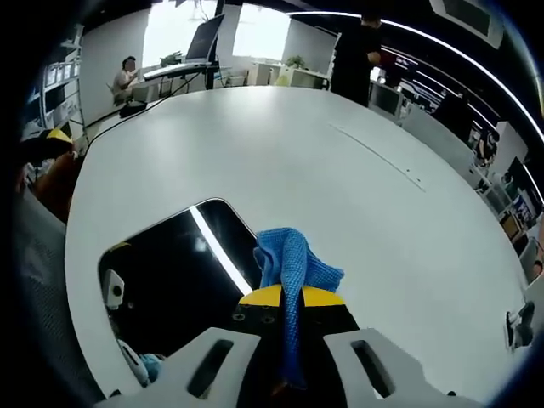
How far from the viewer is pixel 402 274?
0.154 metres

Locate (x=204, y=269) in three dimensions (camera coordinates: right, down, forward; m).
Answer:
(-0.061, 0.050, 0.125)

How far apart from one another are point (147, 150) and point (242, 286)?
266mm

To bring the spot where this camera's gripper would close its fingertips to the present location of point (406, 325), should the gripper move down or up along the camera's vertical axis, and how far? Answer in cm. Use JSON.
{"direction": "down", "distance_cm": 6.0}

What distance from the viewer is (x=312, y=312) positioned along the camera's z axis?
73 mm

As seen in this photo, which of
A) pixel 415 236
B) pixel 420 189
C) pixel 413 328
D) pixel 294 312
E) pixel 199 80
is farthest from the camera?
pixel 199 80

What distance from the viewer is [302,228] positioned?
17.5 cm

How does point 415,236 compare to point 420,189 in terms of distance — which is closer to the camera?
point 415,236

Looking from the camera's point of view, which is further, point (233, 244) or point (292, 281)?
point (233, 244)

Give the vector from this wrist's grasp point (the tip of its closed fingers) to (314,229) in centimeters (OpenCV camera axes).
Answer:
(2.0, -3.2, 4.9)

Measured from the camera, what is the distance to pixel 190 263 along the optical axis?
0.125m

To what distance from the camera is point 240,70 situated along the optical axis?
3455 millimetres

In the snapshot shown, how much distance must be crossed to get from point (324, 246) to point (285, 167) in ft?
0.407

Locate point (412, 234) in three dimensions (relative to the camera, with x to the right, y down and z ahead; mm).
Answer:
(181, 39, 200)

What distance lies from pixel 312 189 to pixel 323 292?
14.6 cm

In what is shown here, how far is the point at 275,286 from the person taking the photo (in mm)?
100

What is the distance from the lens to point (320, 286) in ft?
0.383

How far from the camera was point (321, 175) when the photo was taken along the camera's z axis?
24.5 cm

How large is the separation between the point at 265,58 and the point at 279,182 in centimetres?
502.9

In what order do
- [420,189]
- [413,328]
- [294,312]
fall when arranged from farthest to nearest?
[420,189]
[413,328]
[294,312]

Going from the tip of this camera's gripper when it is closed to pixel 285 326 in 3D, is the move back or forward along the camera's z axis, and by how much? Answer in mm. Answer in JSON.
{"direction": "back", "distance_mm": 49}

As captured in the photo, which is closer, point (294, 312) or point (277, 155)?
point (294, 312)

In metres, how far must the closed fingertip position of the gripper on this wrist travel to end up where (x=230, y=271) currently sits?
0.052

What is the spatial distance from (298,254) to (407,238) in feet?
0.559

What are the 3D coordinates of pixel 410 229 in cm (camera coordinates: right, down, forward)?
(17.9, 3.3, 20.4)

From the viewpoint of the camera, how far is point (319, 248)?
0.162 metres

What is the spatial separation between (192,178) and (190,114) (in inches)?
10.23
